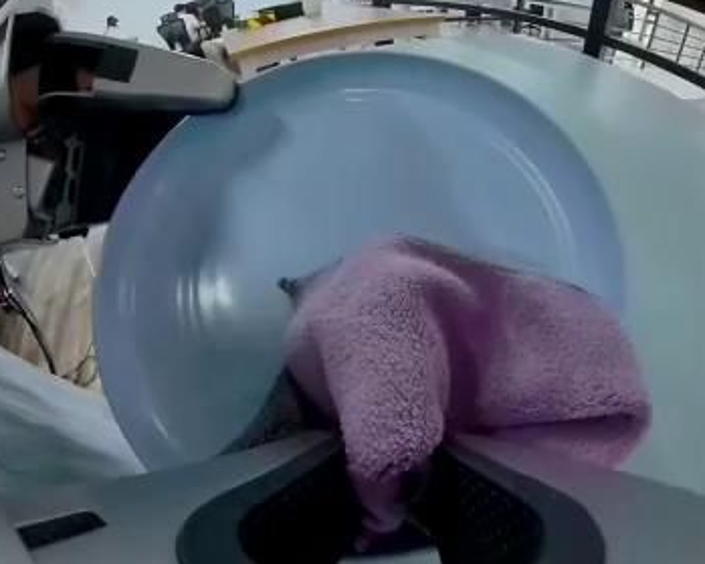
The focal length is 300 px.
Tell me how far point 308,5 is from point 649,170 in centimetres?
179.4

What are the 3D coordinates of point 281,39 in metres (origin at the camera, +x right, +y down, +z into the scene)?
(-0.257, -0.803, 0.856)

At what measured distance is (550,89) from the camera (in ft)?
1.14

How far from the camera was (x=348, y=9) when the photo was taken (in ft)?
4.20

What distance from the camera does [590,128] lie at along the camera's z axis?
10.75 inches

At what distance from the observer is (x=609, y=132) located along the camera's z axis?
265 mm

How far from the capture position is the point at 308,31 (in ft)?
2.94

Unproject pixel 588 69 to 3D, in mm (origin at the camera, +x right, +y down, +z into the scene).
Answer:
(447, -420, 412)

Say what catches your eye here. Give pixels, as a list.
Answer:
- purple terry cloth (473, 356)

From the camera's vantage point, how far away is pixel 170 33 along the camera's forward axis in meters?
3.63

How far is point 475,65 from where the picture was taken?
0.42 m

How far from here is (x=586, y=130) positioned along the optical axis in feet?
0.89

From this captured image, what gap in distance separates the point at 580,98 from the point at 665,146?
0.15 m
